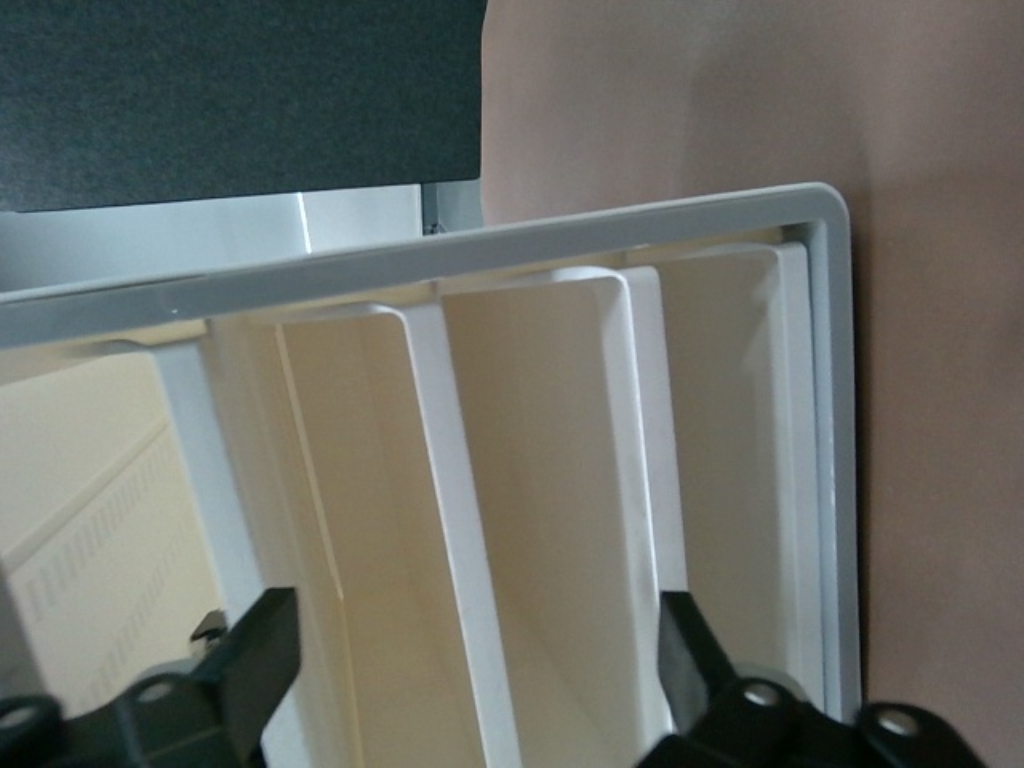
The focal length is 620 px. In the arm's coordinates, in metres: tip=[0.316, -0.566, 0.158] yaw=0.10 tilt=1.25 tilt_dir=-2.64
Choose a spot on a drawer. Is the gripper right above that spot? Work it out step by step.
Drawer: pixel (354, 482)
Going straight down, the gripper lands at: (929, 489)
Gap right in the image ≈ -0.359 m
Gap up in the image ≈ -0.185 m
Image right, in the arm's axes = (cos(yaw), sin(yaw)) = (cos(0.10), sin(0.10)) = (0.995, 0.100)
Image up, in the arm's axes = (-sin(yaw), cos(yaw)) = (-0.100, 0.995)
Move = gap right * image right + gap up * image up = -0.359 * (0.995, 0.100) + (-0.185) * (-0.100, 0.995) = (-0.339, -0.220) m
Target = tip + move = (0.316, -0.566) + (-0.339, -0.220) = (-0.023, -0.786) m
Length of the move = sqrt((-0.339)^2 + (-0.220)^2) = 0.404 m
Lined up (within 0.02 m)? 0.404 >= 0.02, so no
